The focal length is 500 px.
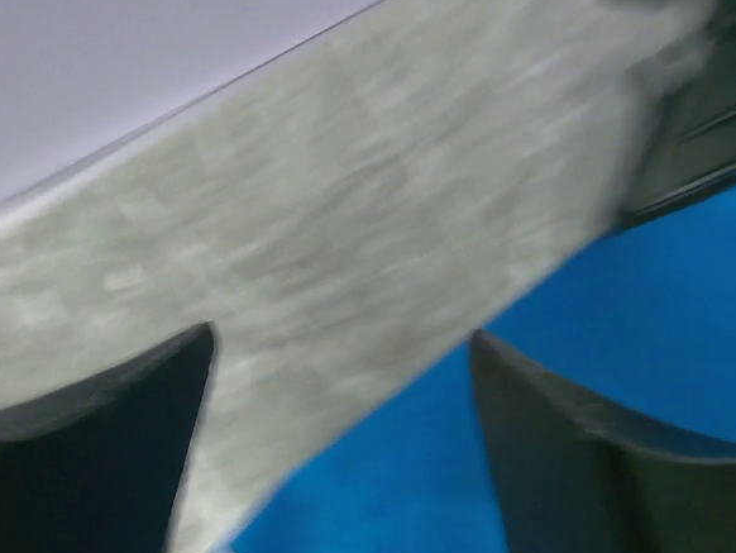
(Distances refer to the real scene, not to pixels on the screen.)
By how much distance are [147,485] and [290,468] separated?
226 mm

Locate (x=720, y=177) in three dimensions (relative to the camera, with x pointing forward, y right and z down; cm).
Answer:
(21.9, 15.5, -4.3)

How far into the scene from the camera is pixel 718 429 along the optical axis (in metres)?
0.34

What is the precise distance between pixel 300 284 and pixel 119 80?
20.5cm

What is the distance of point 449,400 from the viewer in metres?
0.33

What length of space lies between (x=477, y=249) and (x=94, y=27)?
30.7cm

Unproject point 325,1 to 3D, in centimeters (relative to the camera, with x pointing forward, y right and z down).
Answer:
(43.8, -3.8, -24.4)

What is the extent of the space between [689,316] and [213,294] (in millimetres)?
348

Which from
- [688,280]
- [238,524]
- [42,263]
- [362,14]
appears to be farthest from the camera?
[362,14]

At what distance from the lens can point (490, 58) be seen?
457 millimetres

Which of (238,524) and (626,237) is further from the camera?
(626,237)

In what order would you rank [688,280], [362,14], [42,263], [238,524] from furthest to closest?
[362,14] > [688,280] > [42,263] > [238,524]

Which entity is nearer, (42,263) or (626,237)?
(42,263)

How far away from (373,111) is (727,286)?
1.019 ft

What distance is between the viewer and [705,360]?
354 mm

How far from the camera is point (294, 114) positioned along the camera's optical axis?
1.362ft

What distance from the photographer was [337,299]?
1.161 ft

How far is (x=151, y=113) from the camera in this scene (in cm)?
40.1

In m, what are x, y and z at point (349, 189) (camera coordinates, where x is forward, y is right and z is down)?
(0.390, -0.014, -0.068)

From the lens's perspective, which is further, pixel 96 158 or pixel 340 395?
pixel 96 158

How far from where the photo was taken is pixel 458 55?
0.46 metres

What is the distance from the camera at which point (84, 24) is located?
31.7 centimetres
